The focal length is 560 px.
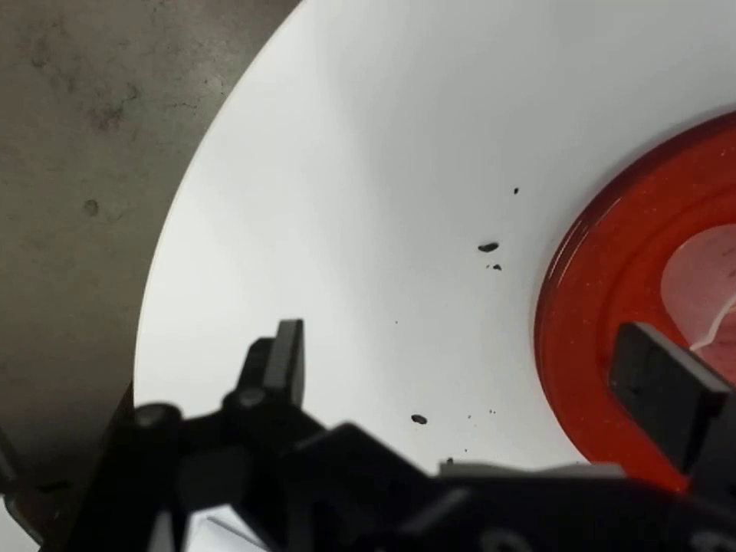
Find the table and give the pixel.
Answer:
[319, 229]

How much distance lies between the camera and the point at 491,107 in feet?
1.086

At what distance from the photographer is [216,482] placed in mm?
114

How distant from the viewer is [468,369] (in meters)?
0.397

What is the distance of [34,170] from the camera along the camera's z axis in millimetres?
1193

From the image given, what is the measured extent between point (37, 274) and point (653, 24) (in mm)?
1345

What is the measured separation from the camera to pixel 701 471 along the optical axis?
0.092m

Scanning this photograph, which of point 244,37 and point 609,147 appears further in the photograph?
point 244,37

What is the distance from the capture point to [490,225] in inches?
14.05

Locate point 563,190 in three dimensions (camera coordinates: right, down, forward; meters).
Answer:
(0.118, -0.052, 0.345)

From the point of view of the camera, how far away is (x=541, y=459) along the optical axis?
420 mm

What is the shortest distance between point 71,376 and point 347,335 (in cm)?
122.8

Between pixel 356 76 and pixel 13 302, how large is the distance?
4.268 feet

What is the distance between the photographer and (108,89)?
3.667 feet

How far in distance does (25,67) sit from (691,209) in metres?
1.241

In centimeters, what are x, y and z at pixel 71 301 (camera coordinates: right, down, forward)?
(-69.6, 6.0, 130.1)

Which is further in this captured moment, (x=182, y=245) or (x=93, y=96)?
(x=93, y=96)
